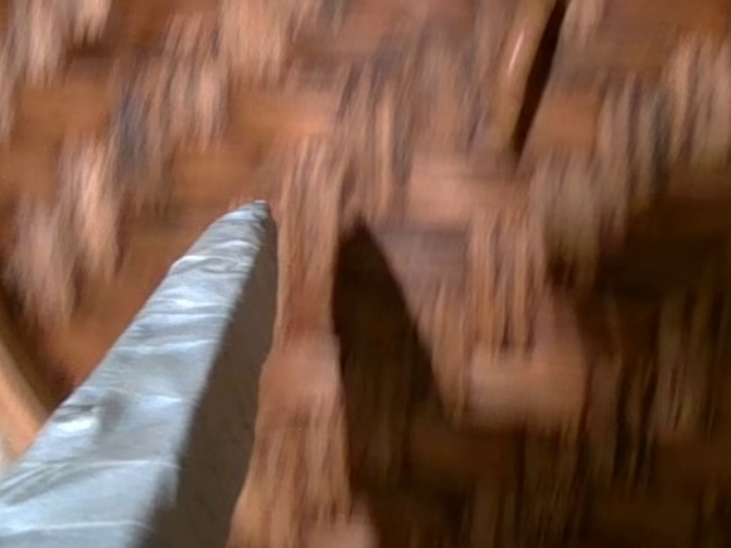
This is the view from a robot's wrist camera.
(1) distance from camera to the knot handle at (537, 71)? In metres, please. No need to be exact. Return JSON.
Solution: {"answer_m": 0.16}
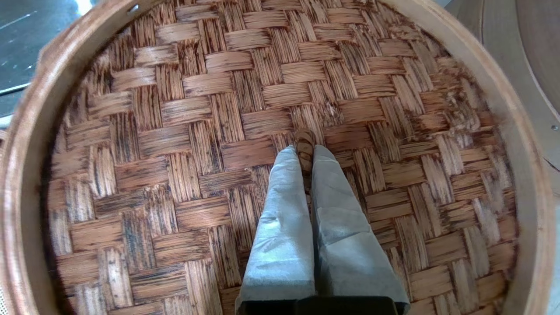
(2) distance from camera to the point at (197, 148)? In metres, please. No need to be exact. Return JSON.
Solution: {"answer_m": 0.15}
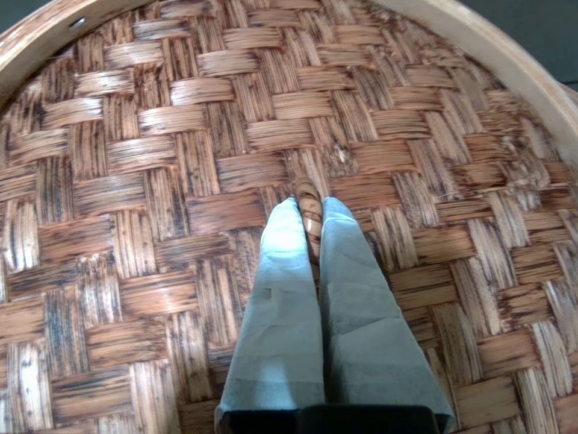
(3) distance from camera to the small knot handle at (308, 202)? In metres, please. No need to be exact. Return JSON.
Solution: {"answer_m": 0.15}
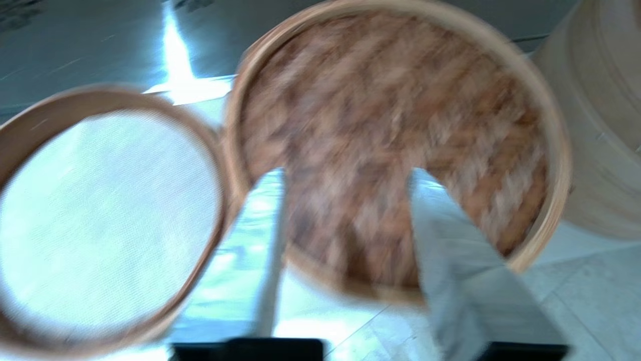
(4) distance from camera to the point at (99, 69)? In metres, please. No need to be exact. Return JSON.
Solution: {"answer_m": 0.46}
